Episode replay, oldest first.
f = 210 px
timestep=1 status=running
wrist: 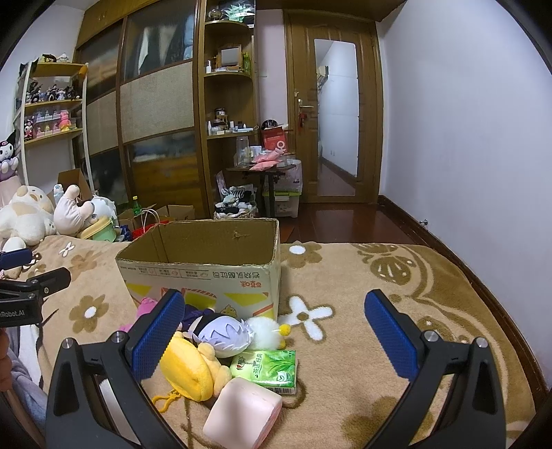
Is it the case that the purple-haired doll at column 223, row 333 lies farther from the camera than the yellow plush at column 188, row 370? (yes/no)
yes
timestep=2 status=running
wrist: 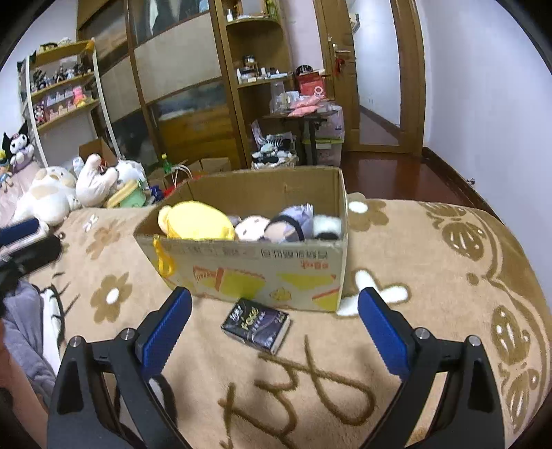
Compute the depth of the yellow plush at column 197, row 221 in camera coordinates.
23.6 cm
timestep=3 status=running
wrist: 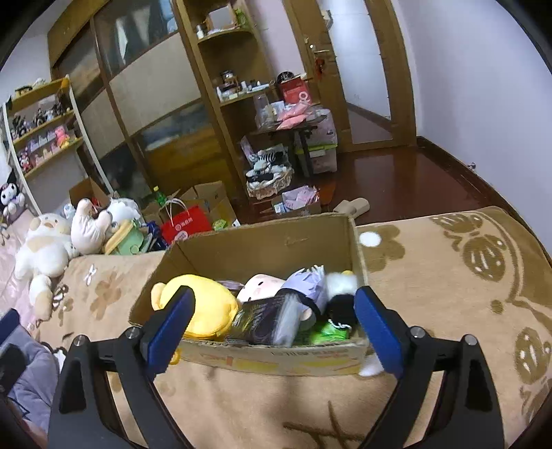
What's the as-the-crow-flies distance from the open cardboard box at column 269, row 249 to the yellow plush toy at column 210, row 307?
10.2 cm
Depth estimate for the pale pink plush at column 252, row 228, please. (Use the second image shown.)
28.2 cm
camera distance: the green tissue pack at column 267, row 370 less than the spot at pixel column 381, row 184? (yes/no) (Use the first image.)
yes
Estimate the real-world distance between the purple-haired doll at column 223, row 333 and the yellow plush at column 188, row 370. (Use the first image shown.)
5.5 cm
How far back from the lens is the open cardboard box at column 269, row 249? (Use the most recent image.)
26.3 cm
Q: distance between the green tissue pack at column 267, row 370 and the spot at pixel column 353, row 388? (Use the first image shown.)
10.5 cm
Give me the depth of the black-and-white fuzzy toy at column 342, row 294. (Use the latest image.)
20.2 cm
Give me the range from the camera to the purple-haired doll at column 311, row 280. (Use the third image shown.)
19.6 cm
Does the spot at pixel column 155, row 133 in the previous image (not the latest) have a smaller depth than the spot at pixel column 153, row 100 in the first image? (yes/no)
no
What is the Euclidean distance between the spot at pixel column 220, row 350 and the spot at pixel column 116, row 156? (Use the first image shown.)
180.9 cm
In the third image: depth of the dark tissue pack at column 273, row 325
15.4 cm
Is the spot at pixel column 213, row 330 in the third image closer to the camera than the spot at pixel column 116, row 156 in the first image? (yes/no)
yes
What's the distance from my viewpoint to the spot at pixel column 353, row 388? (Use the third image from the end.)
18.5 cm
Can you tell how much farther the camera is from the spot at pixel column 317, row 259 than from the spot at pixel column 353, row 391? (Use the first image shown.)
24.8 cm
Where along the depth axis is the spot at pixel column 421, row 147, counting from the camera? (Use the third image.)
153.0 cm
